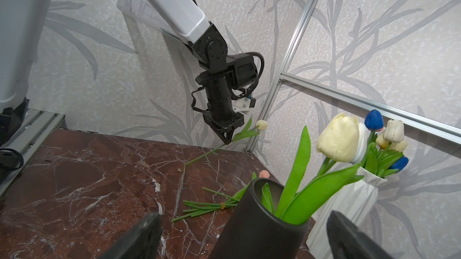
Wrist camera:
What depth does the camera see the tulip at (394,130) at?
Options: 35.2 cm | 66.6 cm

35.2 cm

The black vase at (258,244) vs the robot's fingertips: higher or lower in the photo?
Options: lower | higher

lower

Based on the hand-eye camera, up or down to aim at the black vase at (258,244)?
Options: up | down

down

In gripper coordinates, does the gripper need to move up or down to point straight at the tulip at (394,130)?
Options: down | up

down

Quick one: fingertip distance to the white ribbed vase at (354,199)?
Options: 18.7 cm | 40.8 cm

40.8 cm

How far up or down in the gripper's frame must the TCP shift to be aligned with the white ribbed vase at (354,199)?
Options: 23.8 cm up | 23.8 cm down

23.8 cm down

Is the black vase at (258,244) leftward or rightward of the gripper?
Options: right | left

right

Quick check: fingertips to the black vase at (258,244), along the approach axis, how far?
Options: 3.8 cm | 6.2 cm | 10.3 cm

3.8 cm

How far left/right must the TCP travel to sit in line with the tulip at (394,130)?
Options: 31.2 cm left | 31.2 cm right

31.2 cm right

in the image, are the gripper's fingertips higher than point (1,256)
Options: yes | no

yes

